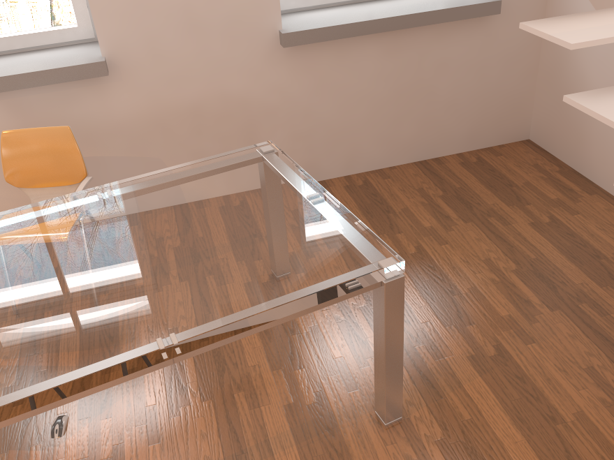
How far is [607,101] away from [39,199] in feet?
8.31

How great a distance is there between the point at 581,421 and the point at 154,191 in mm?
1851

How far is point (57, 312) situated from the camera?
188cm

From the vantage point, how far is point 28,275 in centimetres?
205

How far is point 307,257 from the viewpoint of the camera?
202cm

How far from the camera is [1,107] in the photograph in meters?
3.24

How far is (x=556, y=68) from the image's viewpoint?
387 centimetres

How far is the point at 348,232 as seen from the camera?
2136 millimetres

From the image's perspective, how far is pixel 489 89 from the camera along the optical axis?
4021mm

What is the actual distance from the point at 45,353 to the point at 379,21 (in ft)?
8.54

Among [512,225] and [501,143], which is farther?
[501,143]

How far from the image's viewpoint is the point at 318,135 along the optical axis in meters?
3.85

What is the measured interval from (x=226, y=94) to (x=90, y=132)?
2.60 feet

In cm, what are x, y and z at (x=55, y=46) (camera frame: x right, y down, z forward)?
(-144, -105, 348)

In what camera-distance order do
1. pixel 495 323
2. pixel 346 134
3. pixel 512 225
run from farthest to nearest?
pixel 346 134 > pixel 512 225 > pixel 495 323

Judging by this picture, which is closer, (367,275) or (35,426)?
(367,275)

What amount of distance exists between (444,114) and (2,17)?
141 inches

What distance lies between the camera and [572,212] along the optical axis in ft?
11.5

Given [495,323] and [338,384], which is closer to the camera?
[338,384]

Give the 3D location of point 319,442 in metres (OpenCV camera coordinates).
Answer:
(0.05, 0.79, 2.32)

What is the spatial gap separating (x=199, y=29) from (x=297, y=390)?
198 centimetres

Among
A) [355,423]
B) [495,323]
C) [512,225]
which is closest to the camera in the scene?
[355,423]

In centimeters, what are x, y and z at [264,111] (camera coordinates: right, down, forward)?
(-25, -71, 367)
